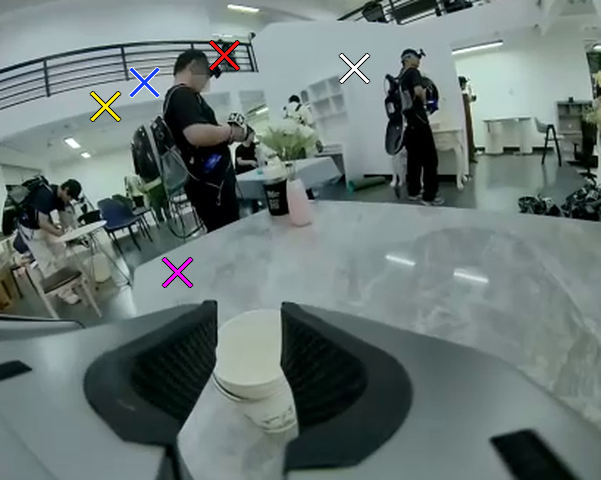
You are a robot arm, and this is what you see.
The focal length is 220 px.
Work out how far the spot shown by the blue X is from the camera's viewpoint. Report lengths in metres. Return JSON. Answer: {"value_m": 2.80}
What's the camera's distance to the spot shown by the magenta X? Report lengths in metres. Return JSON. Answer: {"value_m": 0.48}
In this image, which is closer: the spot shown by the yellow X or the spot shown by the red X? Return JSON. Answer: {"value": "spot shown by the yellow X"}
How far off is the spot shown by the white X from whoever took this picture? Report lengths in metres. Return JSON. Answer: {"value_m": 3.03}
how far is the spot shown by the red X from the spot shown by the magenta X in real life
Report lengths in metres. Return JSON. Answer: {"value_m": 5.50}
